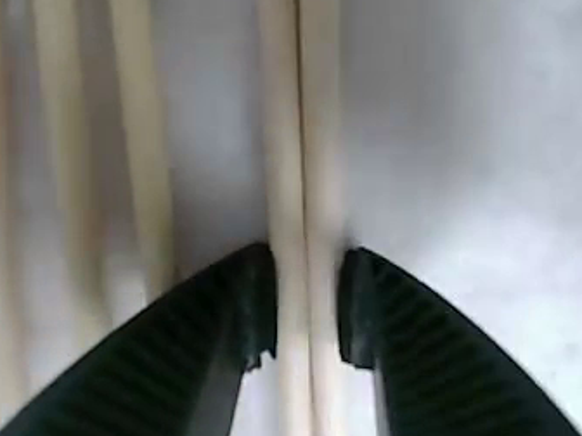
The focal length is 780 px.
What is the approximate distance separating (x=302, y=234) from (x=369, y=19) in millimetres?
39

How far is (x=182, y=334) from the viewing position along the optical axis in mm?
113

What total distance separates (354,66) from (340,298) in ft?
0.130

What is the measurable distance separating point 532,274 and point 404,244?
0.083 ft

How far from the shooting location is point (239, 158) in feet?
0.464

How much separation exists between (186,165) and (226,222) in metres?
0.013

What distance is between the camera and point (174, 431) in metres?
0.095

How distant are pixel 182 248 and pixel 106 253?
0.045ft

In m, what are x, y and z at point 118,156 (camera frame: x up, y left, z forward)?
(0.011, 0.031, 0.140)

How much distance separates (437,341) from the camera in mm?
108

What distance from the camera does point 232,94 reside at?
0.137 m

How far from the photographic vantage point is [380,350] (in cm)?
10.8

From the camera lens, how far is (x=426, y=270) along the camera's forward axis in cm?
14.5

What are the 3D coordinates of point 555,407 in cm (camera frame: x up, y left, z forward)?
(-2.3, -3.2, 9.5)

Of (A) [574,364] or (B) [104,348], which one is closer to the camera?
(B) [104,348]

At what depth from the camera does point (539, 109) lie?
137mm

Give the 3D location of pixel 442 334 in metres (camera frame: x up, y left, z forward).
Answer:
(-0.016, -0.021, 0.109)

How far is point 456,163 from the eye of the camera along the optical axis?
140 millimetres

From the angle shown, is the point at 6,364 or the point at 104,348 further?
the point at 6,364

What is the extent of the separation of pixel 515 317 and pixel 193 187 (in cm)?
6.5
